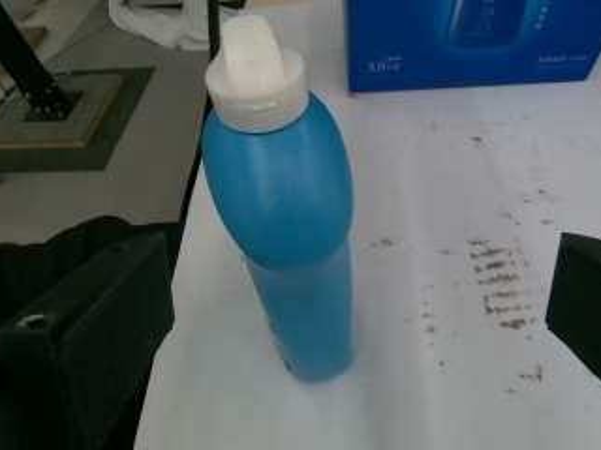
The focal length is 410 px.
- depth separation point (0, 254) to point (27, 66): 39.0 inches
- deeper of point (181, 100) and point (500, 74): point (181, 100)
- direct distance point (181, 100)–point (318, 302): 61.2 inches
